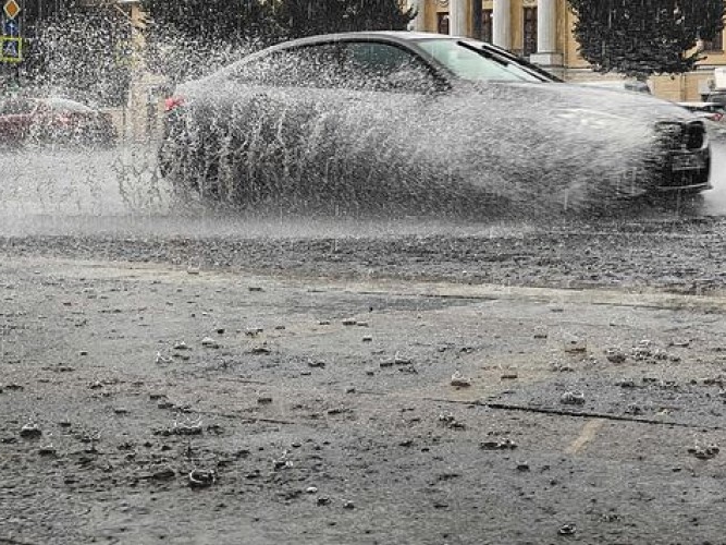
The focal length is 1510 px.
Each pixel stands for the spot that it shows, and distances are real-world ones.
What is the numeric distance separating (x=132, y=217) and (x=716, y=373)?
26.5 feet

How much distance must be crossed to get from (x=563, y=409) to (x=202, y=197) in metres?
8.21

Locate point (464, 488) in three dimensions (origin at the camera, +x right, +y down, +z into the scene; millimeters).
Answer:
(222, 475, 3319)

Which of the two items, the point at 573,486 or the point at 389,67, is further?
the point at 389,67

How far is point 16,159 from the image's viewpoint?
90.5 ft

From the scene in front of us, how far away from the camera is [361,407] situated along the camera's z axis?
4.22 m

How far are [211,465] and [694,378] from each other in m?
1.72

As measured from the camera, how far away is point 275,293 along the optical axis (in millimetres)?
6936

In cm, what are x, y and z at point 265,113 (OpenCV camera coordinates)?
(-75, -122, 1158)

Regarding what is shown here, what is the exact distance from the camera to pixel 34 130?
30.4 m

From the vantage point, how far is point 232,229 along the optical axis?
35.6 feet

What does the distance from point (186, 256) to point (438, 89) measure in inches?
120

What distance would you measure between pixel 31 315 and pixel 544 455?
3188 millimetres

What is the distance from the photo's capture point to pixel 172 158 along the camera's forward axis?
12.1 metres

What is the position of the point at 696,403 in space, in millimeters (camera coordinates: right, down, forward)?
(924, 364, 4199)

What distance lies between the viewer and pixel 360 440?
12.5 feet

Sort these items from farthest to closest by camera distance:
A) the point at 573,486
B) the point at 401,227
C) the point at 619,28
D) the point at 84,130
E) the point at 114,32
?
the point at 114,32 → the point at 619,28 → the point at 84,130 → the point at 401,227 → the point at 573,486

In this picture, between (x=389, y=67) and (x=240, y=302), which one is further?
(x=389, y=67)

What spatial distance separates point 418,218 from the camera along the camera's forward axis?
11063 mm

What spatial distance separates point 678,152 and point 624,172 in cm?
65

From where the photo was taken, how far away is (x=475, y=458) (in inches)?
142

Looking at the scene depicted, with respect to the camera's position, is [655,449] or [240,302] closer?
[655,449]

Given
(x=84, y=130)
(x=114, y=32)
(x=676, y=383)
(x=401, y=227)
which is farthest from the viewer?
(x=114, y=32)
